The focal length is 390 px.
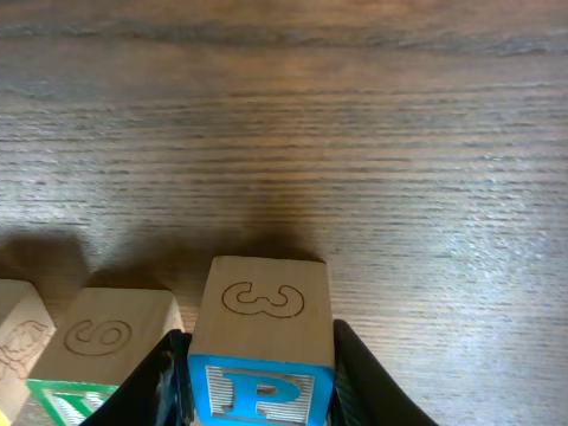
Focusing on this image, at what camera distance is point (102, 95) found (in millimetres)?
76

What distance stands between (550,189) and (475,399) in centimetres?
8.0

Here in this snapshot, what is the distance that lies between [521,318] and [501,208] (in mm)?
38

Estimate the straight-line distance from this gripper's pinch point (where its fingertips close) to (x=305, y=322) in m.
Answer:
0.021

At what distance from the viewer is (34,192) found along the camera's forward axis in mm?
91

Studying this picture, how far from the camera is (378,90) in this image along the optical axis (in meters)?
0.074

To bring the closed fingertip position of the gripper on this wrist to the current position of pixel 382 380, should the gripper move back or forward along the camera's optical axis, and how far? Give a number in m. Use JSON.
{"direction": "back", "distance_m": 0.029}

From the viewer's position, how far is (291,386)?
79mm

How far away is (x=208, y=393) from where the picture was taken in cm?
8.0

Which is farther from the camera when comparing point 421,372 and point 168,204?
point 421,372

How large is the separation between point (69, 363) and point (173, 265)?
0.113 ft

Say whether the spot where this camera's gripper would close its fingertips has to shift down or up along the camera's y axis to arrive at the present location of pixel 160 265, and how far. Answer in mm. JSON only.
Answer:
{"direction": "up", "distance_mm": 19}

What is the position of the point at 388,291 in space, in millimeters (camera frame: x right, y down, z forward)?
(27, 21, 104)

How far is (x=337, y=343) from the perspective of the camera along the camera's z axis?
0.082m

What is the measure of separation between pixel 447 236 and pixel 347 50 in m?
0.049

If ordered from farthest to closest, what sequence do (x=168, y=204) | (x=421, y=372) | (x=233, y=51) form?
(x=421, y=372) > (x=168, y=204) > (x=233, y=51)

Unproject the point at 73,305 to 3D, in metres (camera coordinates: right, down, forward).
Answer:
(-0.059, 0.026, 0.103)

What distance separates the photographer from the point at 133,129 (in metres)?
0.080

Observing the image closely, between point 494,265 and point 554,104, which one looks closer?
point 554,104

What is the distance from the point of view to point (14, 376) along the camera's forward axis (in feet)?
0.329

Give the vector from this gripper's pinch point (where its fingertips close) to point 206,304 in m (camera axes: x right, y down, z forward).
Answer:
(-0.007, -0.014, -0.010)

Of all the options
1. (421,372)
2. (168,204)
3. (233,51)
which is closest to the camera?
(233,51)

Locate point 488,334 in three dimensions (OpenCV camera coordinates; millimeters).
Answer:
(56, 34, 111)

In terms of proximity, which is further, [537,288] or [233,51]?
[537,288]

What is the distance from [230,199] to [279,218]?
1.3 cm

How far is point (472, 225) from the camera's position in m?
0.091
